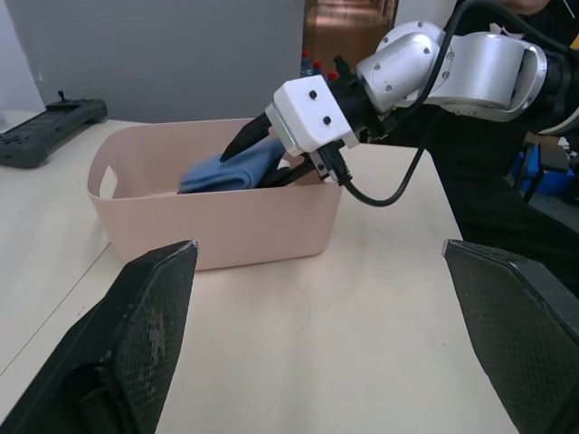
Q: depth of the spot at (18, 134)
Use inches. A rough figure will do.
A: By my estimate, the spot at (18, 134) is 22 inches from the camera.
Q: Would you say the spot at (299, 269) sits under 8 inches away from the camera?
A: No
Q: For the spot at (392, 257) and the spot at (302, 370), whose distance to the camera is larger?
A: In this photo, of the spot at (392, 257) and the spot at (302, 370), the more distant one is the spot at (392, 257).
Q: Where along the depth axis is the spot at (555, 239), counting from the camera in inches? A rough figure will do.
A: The spot at (555, 239) sits 33 inches from the camera.
Q: In this picture, how far from the camera is the spot at (425, 43) in inches? A rough figure will do.
A: The distance from the camera to the spot at (425, 43) is 10 inches.
Q: is the spot at (545, 389) closer than 2 inches to the camera
A: No
